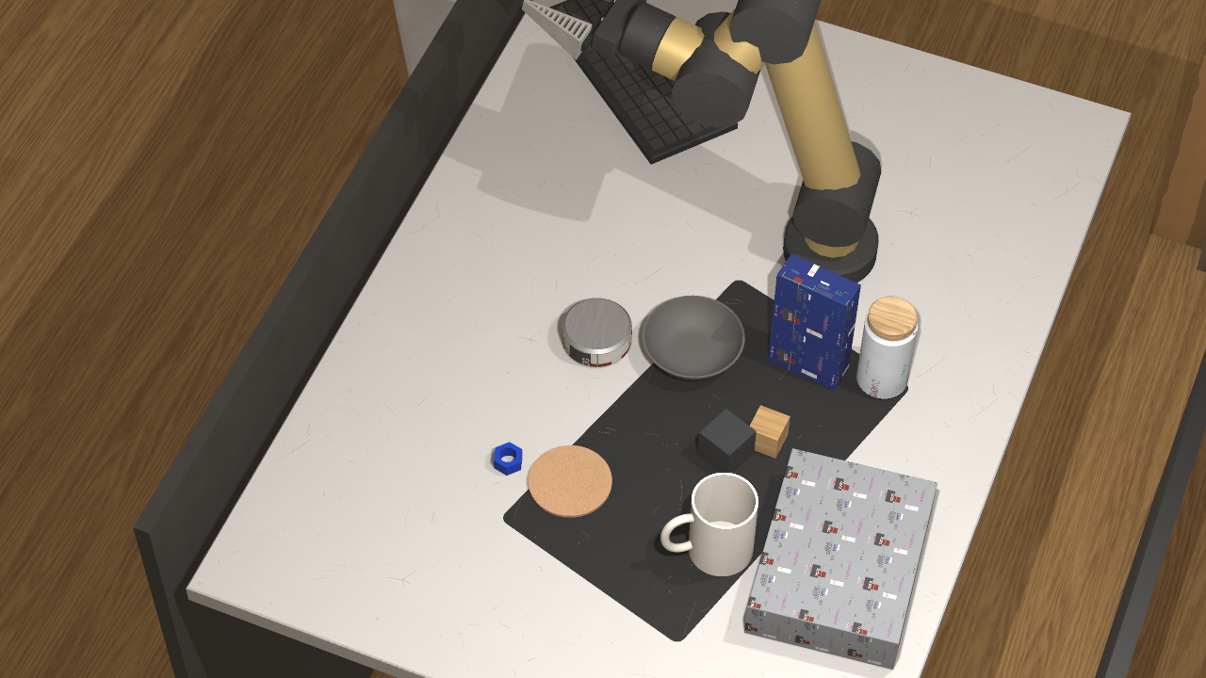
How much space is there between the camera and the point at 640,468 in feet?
9.510

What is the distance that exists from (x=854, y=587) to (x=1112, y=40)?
6.822 feet

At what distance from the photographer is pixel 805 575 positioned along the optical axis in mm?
2744

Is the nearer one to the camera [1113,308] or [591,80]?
[591,80]

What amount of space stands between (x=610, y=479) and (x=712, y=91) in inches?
18.58

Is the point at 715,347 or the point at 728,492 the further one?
the point at 715,347

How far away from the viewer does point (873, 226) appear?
10.087 ft

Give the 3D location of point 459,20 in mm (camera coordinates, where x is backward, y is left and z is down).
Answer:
(-3163, 185, -410)

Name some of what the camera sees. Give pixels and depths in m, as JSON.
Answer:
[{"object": "bowl", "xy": [693, 337], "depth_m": 3.007}, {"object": "mug", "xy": [718, 524], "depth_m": 2.848}]

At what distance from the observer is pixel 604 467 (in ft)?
9.495

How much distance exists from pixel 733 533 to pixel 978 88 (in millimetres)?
832

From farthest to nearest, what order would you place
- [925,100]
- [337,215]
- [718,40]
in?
[925,100], [337,215], [718,40]

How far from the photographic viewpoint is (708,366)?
2.981m

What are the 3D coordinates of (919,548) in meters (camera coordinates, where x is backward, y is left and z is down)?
(-2.766, -0.356, 0.236)

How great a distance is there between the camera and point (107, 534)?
3885 mm

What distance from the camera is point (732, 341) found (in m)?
2.989

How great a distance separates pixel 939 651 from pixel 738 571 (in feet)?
3.429

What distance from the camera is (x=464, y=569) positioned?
281.6cm
